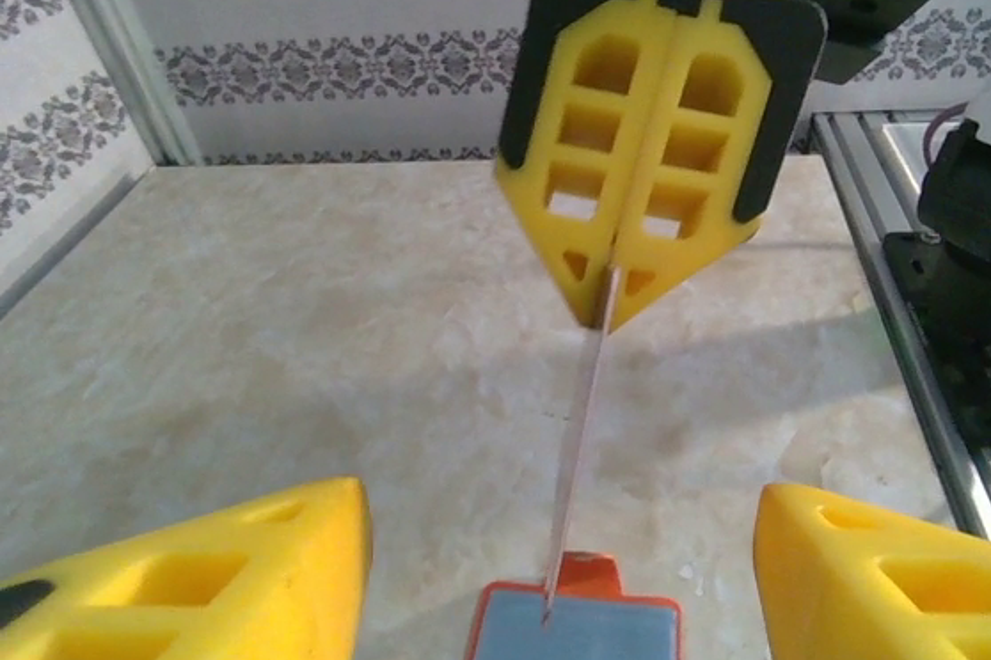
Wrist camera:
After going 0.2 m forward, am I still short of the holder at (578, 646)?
No
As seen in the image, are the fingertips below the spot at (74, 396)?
Yes.
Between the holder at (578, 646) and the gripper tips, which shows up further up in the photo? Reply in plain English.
The gripper tips are further up in the photo.
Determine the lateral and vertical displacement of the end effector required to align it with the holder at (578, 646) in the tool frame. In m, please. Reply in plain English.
Approximately 0.008 m right and 0.239 m down.
